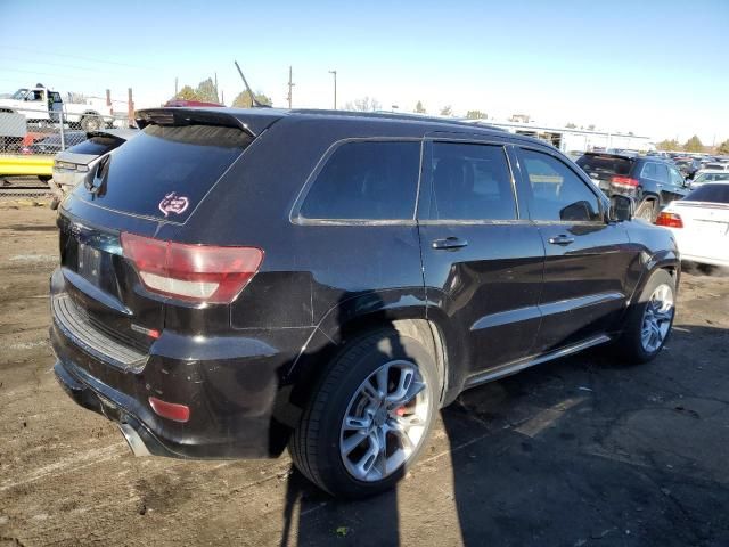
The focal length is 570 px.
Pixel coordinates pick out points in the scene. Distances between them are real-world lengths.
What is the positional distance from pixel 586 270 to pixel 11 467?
146 inches

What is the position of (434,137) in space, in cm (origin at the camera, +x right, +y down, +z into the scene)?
(40, -77, 323)

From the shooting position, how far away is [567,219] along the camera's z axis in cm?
400

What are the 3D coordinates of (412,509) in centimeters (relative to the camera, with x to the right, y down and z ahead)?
(24, 116, 281)

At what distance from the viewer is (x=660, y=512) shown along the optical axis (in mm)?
2900

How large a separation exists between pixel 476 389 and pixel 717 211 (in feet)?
18.9

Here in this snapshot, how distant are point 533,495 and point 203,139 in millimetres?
2452

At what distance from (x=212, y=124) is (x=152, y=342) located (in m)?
1.09

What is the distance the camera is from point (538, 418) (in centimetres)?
384

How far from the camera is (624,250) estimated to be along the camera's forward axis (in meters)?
4.43

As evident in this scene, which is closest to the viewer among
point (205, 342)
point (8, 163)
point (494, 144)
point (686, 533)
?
point (205, 342)

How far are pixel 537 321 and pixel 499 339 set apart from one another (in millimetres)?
405

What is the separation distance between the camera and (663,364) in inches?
199

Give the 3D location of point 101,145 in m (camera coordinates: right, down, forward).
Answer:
(-4.44, -2.17, 9.67)

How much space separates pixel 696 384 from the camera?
4605mm

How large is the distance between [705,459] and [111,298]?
3461mm

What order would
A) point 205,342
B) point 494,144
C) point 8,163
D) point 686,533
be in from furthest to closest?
point 8,163, point 494,144, point 686,533, point 205,342

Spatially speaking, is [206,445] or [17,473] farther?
[17,473]

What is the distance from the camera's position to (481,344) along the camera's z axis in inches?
132

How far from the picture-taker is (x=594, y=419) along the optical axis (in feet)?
12.7

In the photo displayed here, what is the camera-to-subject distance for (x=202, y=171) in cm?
254

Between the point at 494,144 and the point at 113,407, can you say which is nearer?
the point at 113,407

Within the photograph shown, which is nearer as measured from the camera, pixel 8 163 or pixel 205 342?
pixel 205 342
